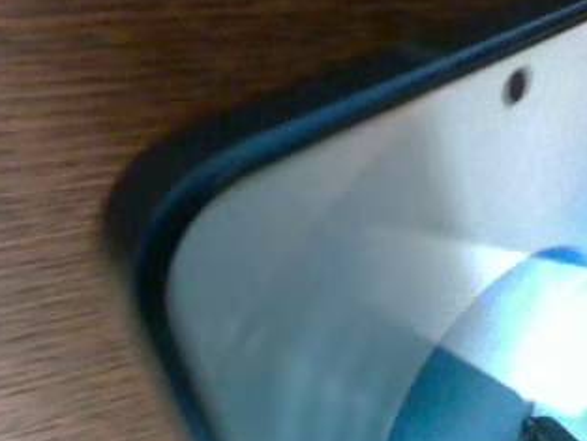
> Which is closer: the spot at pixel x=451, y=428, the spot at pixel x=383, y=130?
spot at pixel x=383, y=130
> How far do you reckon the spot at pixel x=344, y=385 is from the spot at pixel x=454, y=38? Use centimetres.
4.6
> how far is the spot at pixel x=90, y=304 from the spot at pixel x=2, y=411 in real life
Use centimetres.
1.9
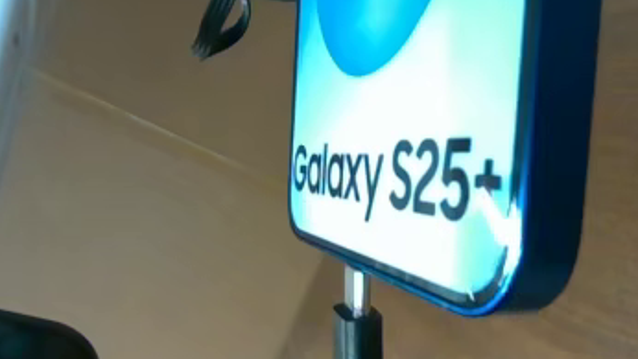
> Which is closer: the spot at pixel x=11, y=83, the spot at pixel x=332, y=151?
spot at pixel x=332, y=151
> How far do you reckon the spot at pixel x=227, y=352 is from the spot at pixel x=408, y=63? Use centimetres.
88.0
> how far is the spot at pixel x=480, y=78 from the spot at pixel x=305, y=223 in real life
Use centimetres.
5.8
